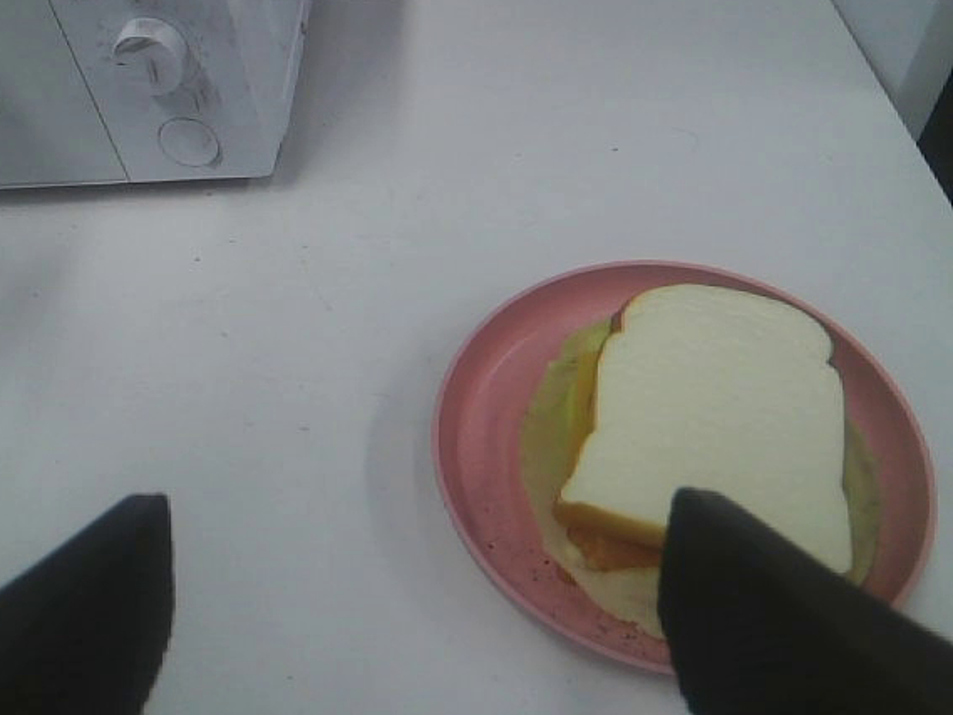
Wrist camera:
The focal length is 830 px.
1. From the fingertips, how far forward (along the gripper axis) is the round pink plate at column 471, row 402?
about 269 millimetres
2. From the fingertips, how far forward (along the gripper axis) is the sandwich at column 719, row 416?
about 210 millimetres
3. For this frame, decide whether the end effector is aligned with the round pink plate at column 471, row 402 to within 50 millimetres. True or false?
false
4. does the gripper need to shift left to line up with the sandwich at column 719, row 416
True or false?
false
